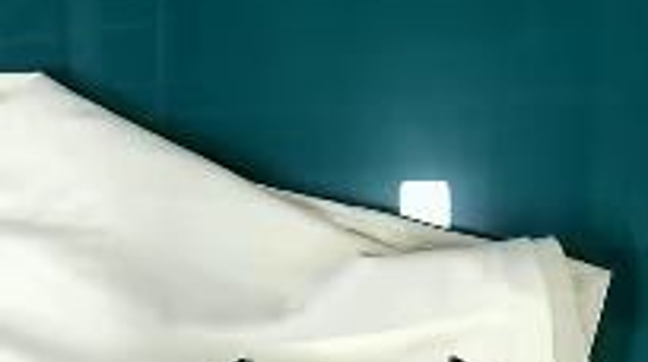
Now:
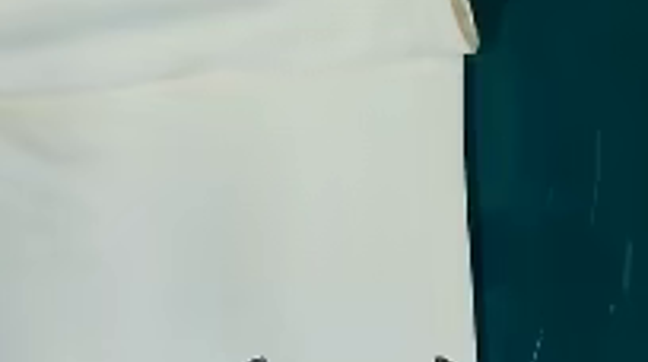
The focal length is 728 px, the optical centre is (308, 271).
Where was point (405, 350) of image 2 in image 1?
out of view
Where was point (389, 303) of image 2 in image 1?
out of view
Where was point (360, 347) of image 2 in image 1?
out of view
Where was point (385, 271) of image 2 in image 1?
out of view
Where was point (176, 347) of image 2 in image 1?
out of view
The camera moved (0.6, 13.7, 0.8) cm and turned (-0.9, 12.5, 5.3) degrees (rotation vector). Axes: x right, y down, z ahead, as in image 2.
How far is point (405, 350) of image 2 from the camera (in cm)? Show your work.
Same point in image 1: out of view, so can't triangulate
Estimated depth ≈ 34.7 cm
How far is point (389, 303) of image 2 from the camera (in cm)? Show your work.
Same point in image 1: out of view, so can't triangulate
Estimated depth ≈ 34.6 cm
